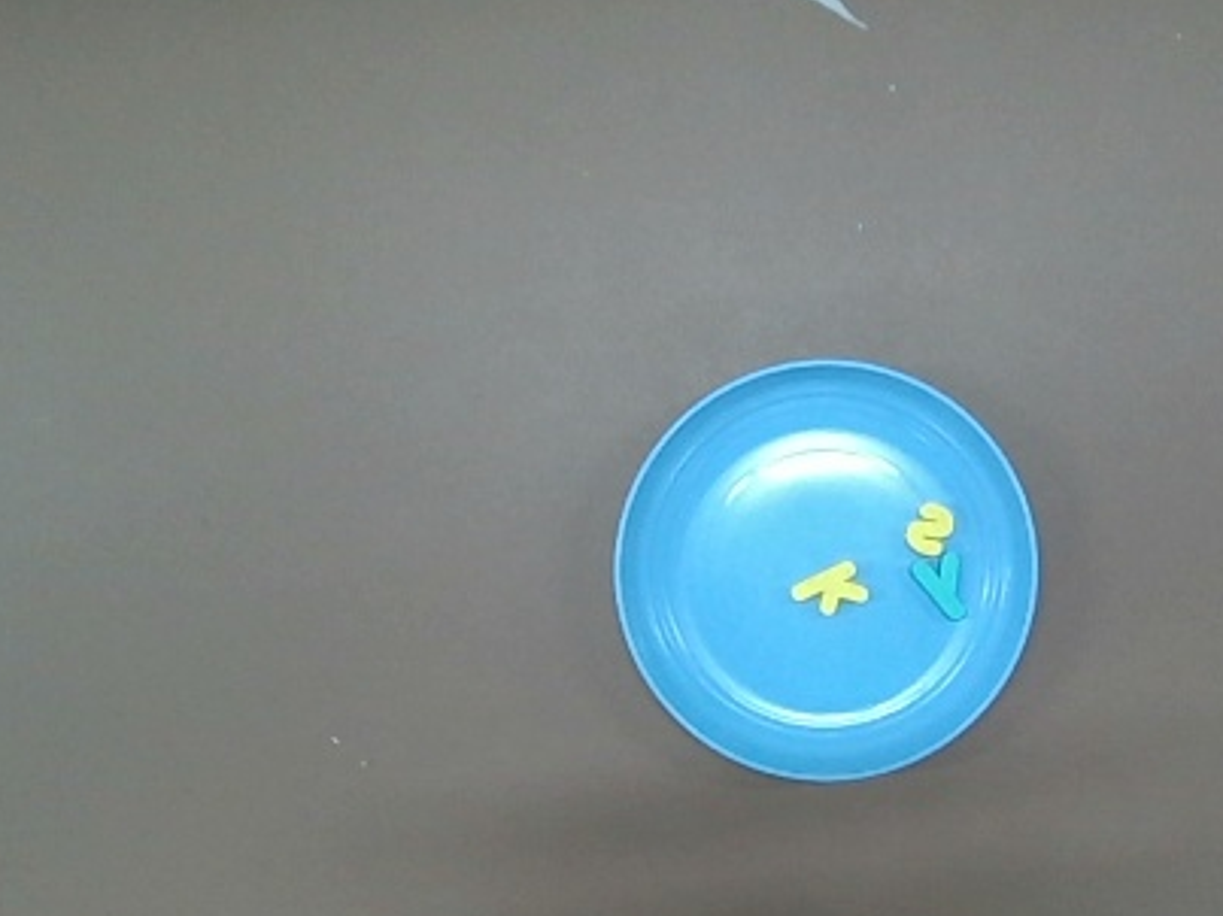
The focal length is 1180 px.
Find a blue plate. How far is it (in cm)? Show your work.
Position in the image: (830, 526)
Edges: (617, 571), (1036, 571)
Size in pixels = 1036 − 617 = 419 px
Actual size ≈ 19.6 cm
Depth = focal length × actual size / size in pixels = 1180 × 19.6 / 419 = 55.2 cm
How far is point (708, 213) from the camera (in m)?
0.558
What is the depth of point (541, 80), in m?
0.554
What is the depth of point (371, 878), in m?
0.591
